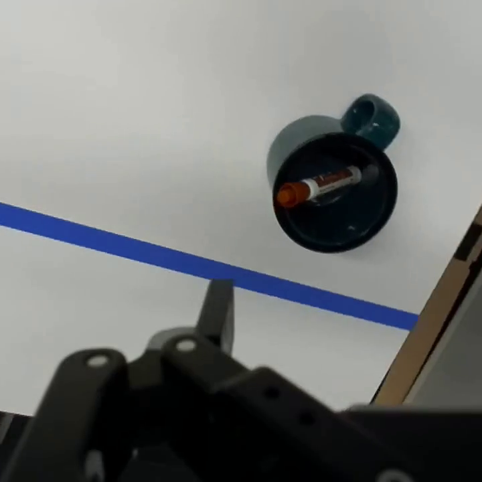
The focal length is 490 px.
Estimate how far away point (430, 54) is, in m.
0.439
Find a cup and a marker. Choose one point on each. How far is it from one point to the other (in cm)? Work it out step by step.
Cup: pixel (323, 144), depth ≈ 37.6 cm
Marker: pixel (296, 193), depth ≈ 37.1 cm
Offset across the image ≈ 4.3 cm
Depth offset = 37.6 - 37.1 = 0.5 cm
Total distance = √(offset across the image² + depth offset²) = √(4.3² + 0.5²) = 4.3 cm
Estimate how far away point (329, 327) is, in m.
0.561
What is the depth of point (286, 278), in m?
0.526
